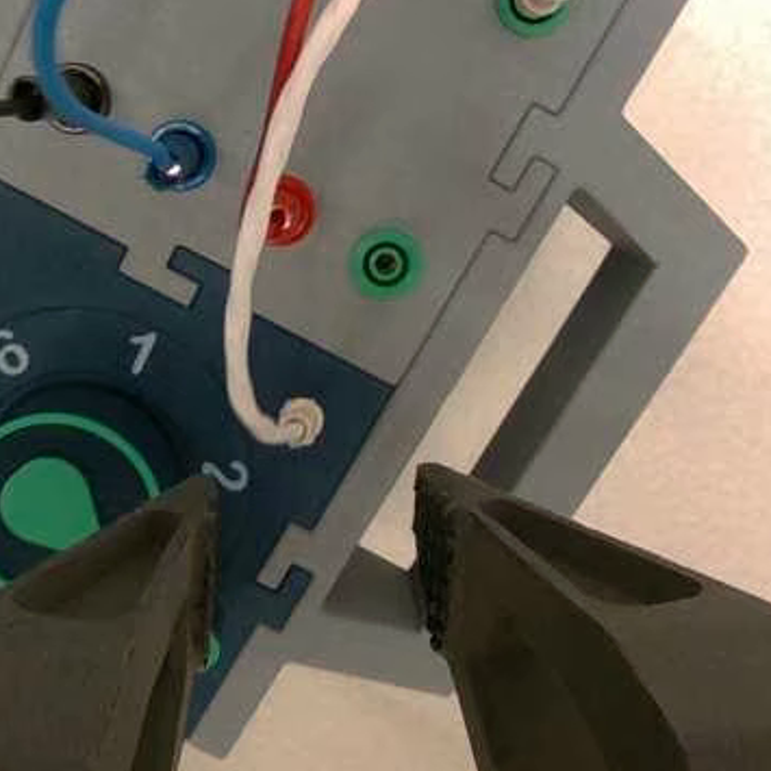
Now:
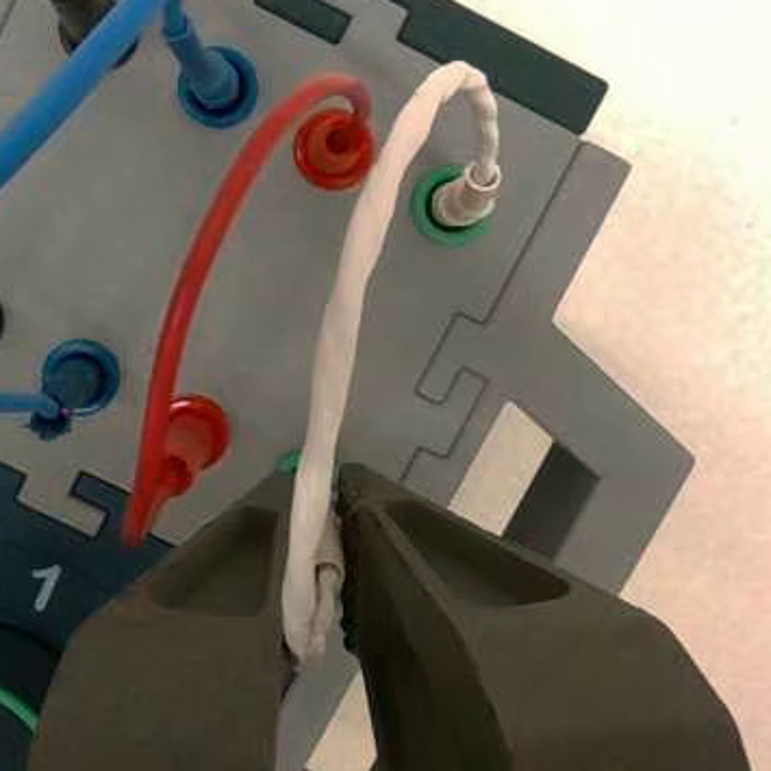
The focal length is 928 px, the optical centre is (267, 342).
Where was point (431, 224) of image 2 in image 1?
[512, 15]
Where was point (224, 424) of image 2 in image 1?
[312, 202]
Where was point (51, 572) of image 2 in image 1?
[147, 338]
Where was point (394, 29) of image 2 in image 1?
out of view
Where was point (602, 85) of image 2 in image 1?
out of view
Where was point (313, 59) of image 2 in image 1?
out of view
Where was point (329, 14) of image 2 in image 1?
out of view
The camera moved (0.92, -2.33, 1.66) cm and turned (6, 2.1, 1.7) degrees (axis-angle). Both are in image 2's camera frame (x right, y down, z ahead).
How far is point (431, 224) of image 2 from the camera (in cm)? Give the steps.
Same point in image 1: (512, 15)
Lens distortion: small
Without the rotation = (512, 15) rotated by (-6, -2.1, -1.7) degrees = (461, 117)
Parallax in y = 117 − 224 = -107 px
Pixels from centre = 117 − 342 = -225 px
Depth = (focal length × move down − pixels from centre × move ahead) / parallax = (928 × (-2.33) − (-225) × 1.66) / (-107) = (-2162.24 − (-373.5)) / (-107) = -1788.74 / (-107) = 16.7 cm
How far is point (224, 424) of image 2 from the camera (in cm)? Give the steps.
Same point in image 1: (312, 202)
Lens distortion: small
Without the rotation = (312, 202) rotated by (-6, -2.1, -1.7) degrees = (275, 300)
Parallax in y = 300 − 424 = -124 px
Pixels from centre = 300 − 342 = -42 px
Depth = (focal length × move down − pixels from centre × move ahead) / parallax = (928 × (-2.33) − (-42) × 1.66) / (-124) = (-2162.24 − (-69.72)) / (-124) = -2092.52 / (-124) = 16.9 cm
